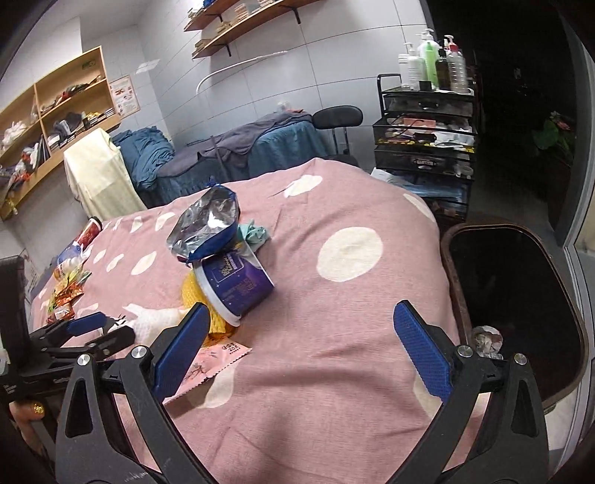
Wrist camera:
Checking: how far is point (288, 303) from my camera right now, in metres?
0.227

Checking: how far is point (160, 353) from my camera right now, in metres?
0.066

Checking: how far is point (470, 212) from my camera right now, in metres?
1.310

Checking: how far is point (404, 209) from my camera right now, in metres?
0.274

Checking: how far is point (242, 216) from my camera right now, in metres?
0.348

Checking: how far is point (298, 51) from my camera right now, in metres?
1.075

